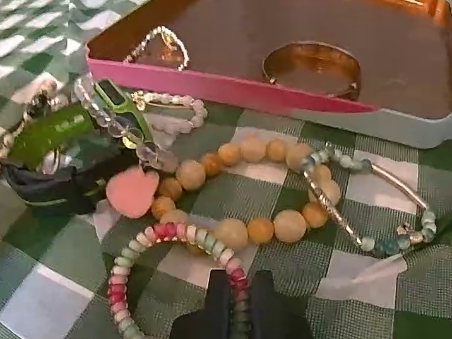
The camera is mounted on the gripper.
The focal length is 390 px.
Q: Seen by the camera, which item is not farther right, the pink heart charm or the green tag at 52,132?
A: the green tag
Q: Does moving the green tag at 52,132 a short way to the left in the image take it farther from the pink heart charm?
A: yes
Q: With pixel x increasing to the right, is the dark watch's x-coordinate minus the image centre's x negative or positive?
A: negative
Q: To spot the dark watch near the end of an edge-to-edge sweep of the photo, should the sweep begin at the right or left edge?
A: right
